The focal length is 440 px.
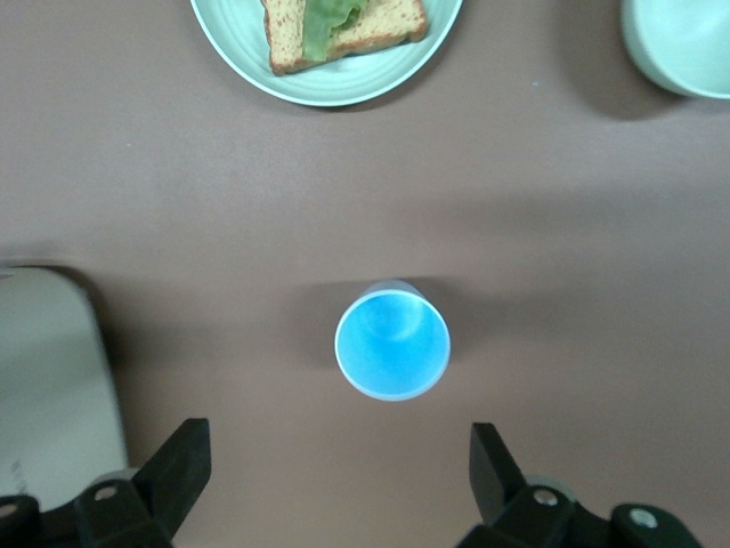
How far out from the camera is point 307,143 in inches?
13.79

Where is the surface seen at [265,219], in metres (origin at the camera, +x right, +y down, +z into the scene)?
(-0.085, -0.049, 0.365)

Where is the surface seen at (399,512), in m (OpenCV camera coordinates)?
(0.030, 0.221, 0.417)

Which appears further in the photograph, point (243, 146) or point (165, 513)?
point (243, 146)

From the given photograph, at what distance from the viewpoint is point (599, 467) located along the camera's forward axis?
39.8 cm

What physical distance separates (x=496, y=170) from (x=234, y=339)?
0.860 feet

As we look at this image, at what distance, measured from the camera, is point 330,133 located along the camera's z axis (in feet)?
1.141

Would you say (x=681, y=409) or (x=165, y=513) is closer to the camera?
(x=165, y=513)

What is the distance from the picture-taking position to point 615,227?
1.157ft

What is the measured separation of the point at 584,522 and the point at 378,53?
322 millimetres

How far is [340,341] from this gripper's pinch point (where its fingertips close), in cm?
14.4

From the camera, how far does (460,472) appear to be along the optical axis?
0.406m

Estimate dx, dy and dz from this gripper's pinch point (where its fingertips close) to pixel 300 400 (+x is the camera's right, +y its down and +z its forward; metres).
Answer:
(-0.051, 0.047, 0.234)

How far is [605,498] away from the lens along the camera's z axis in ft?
1.328

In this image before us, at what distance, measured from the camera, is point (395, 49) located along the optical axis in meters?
0.326

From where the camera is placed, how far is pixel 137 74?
1.128ft

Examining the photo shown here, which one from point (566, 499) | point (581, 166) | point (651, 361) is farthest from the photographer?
point (651, 361)

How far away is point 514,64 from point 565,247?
0.482 feet

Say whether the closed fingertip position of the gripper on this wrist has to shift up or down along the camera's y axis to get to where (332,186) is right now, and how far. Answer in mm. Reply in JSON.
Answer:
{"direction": "up", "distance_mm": 136}

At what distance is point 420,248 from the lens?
0.364 meters

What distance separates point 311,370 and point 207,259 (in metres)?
0.131

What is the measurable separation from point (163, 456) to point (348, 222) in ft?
0.855

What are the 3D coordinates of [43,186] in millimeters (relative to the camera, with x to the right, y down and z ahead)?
(-271, -77, 365)

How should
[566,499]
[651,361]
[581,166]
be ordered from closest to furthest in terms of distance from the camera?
[566,499]
[581,166]
[651,361]

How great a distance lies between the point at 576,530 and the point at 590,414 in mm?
331

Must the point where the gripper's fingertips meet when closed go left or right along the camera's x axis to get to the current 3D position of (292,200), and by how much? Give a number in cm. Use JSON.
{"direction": "left", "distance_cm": 5.2}

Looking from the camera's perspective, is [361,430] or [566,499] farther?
[361,430]
